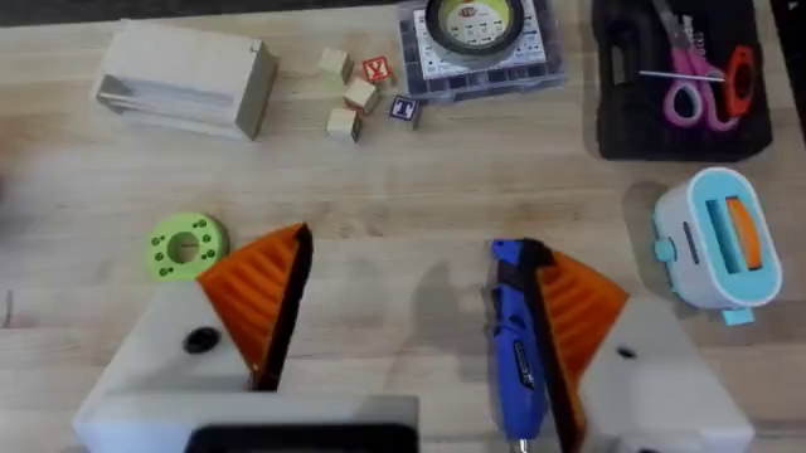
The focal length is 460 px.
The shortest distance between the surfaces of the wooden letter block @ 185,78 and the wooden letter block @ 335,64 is 5.9 cm.
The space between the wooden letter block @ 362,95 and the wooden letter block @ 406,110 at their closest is 2.3 cm.
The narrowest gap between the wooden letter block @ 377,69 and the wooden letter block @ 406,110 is 2.9 cm.
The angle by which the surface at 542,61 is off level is 8°.
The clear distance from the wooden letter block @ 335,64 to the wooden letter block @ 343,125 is 4.6 cm.
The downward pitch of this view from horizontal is 77°.
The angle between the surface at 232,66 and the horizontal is 1°.
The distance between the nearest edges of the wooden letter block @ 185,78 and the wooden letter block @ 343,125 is 8.9 cm.
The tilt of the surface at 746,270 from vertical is 84°.
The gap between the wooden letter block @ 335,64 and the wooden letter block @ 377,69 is 1.8 cm.
